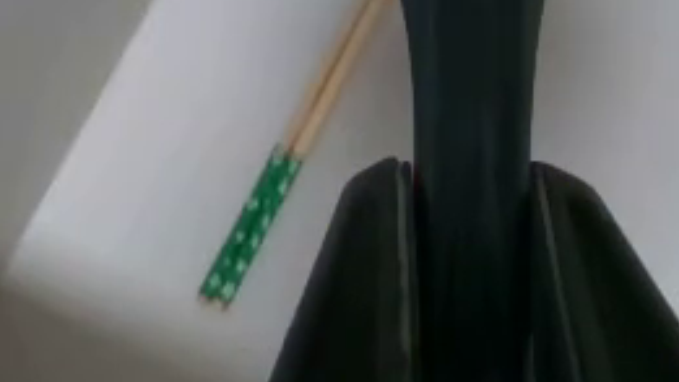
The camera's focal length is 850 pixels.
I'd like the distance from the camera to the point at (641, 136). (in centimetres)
around 41 centimetres

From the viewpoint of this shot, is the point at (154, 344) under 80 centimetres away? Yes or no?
yes

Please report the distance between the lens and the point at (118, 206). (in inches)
around 16 inches

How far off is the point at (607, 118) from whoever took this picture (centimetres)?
around 41 centimetres

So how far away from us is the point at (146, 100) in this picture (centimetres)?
around 40 centimetres

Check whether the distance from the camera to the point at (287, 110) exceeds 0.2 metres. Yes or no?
yes

